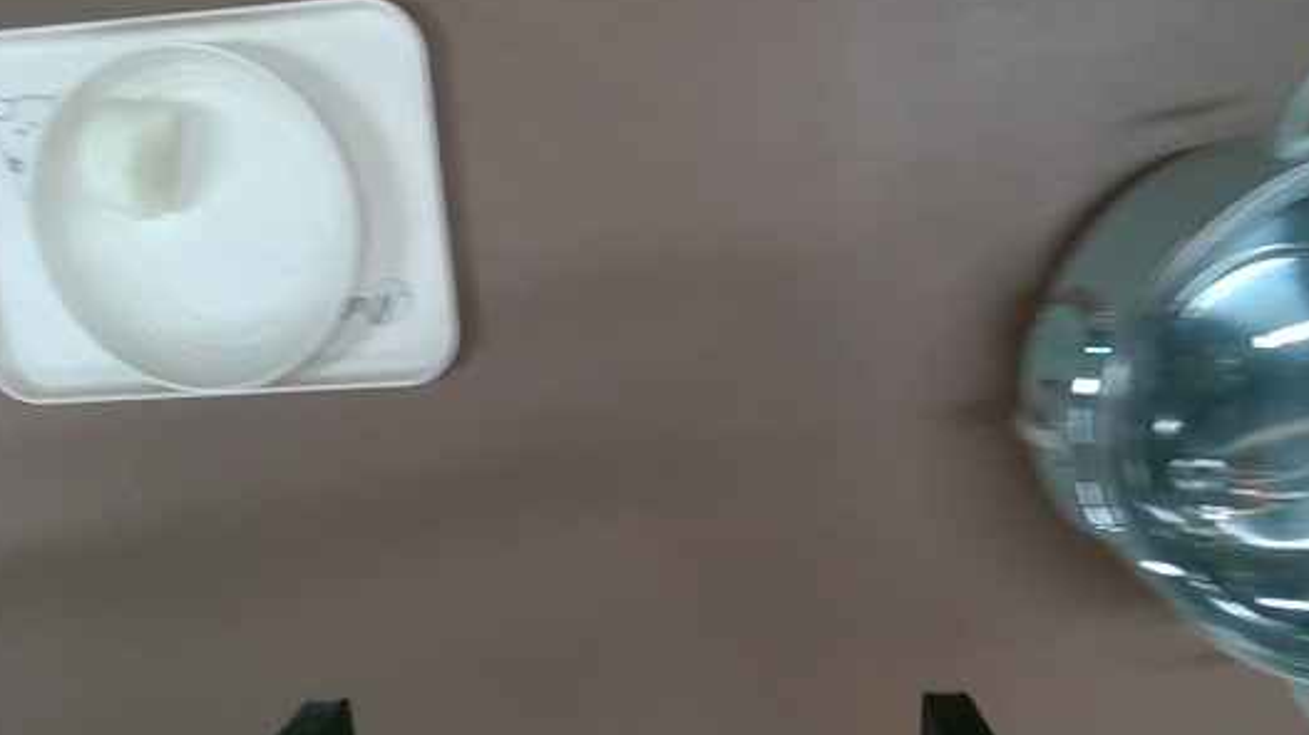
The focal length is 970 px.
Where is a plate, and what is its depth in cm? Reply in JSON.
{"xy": [214, 291], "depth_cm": 57.4}
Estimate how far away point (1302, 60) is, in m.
0.49
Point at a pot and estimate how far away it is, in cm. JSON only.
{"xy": [1258, 391], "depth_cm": 49.3}
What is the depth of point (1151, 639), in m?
0.57
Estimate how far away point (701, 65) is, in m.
0.53
